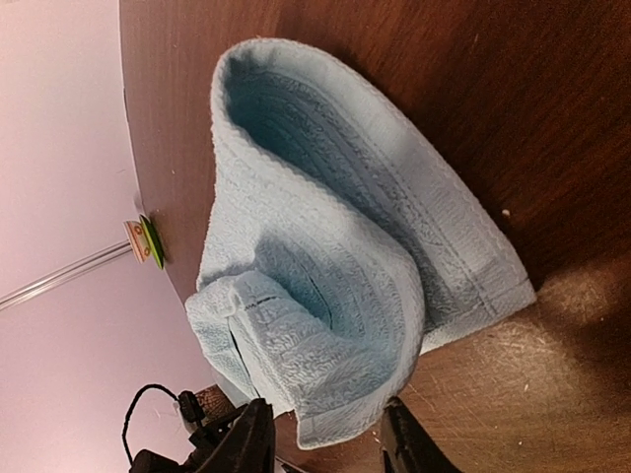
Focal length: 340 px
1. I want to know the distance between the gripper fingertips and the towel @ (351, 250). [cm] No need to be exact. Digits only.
5
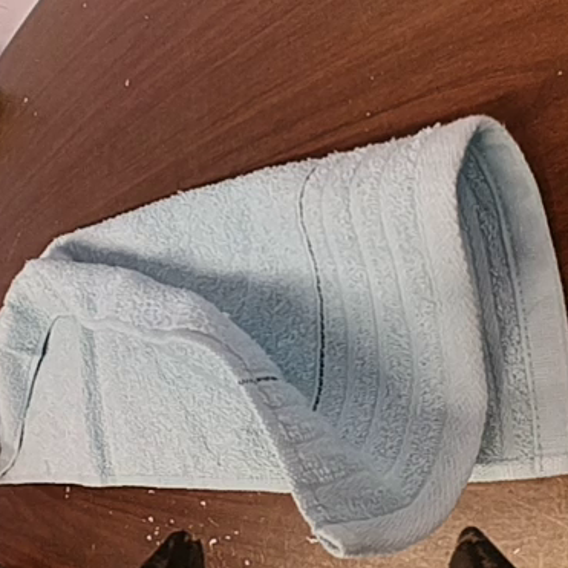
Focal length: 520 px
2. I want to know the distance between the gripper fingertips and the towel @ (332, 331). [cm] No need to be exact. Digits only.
11
